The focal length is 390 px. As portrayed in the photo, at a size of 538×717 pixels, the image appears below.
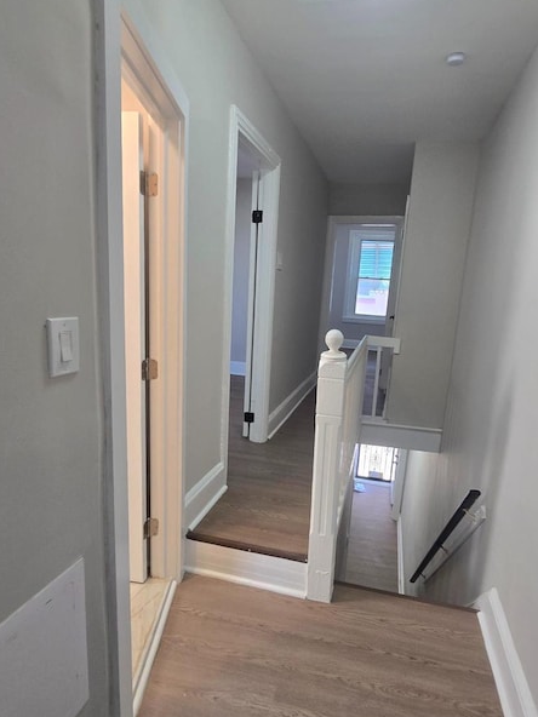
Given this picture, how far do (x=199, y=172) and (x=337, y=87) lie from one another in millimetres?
1407

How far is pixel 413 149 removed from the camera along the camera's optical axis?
346 centimetres

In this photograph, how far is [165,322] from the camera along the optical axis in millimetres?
1699

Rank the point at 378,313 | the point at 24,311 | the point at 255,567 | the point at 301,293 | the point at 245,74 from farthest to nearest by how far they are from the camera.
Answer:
the point at 378,313 > the point at 301,293 > the point at 245,74 > the point at 255,567 > the point at 24,311

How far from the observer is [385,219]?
4688 millimetres

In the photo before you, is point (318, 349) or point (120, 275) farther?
point (318, 349)

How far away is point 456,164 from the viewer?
3.24 meters

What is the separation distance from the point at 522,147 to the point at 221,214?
164cm

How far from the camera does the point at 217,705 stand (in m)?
1.32

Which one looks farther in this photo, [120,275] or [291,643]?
[291,643]

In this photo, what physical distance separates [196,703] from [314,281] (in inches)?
152

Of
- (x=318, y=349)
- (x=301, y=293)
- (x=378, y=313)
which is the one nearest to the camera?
(x=301, y=293)

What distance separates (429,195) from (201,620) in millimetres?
3480

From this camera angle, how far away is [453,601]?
235 centimetres

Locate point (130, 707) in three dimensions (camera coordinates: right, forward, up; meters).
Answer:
(-0.41, 1.17, -1.05)

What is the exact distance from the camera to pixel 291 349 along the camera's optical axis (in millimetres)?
3741

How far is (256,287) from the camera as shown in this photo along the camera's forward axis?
2.90 meters

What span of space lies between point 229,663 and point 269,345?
1.98 metres

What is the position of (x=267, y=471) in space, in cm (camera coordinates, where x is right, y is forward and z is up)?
(0, 269, -79)

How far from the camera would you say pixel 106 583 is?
1.06 m

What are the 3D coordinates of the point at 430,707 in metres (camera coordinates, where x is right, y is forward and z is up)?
(0.57, 1.28, -1.23)

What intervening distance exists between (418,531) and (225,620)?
2951mm

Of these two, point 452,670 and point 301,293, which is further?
point 301,293
